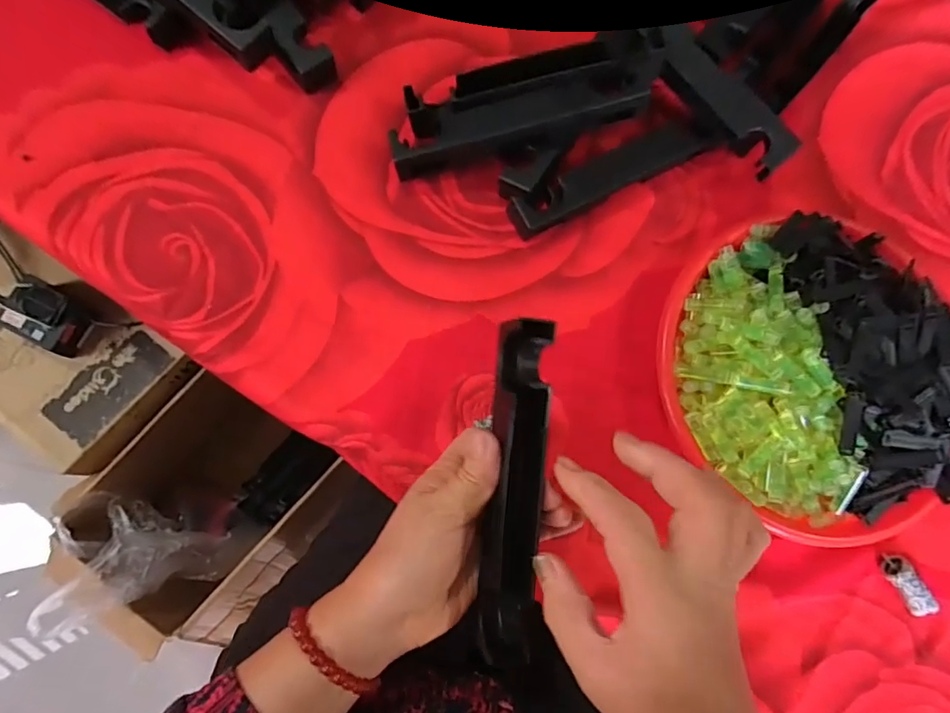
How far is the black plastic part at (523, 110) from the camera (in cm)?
40.8
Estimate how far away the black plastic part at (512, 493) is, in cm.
30.6
